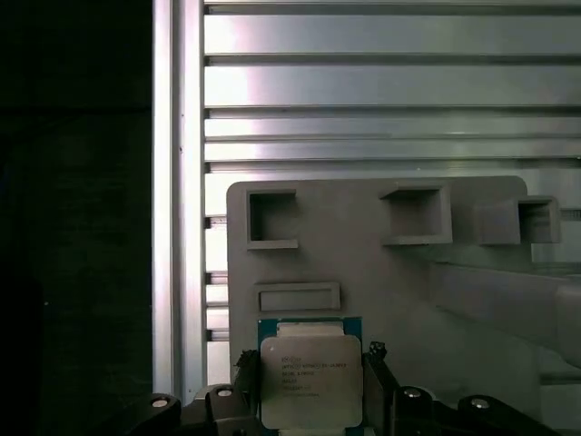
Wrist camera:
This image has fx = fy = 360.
Q1. whats closer to the camera the grey fixture tray at (363,263) or the cpu at (310,386)
Tell me briefly.
A1. The cpu is nearer.

Q2. Need depth of the point at (19,123) from the camera. In inches, please. Tell me briefly.
A2. Roughly 41.2 inches from the viewpoint.

Q3. How far is the point at (93,75) from where the picture was taken? In inches, please. Tell me briefly.
A3. The depth is 42.7 inches.

Q4. Guess how far the point at (562,16) is from the lens. In inches, please. Tell me briefly.
A4. 10.7 inches, roughly.

Q5. As seen in the photo, which lies farther from the camera: the point at (149,107) or the point at (305,301)? Tell me briefly.
A5. Probably the point at (149,107).

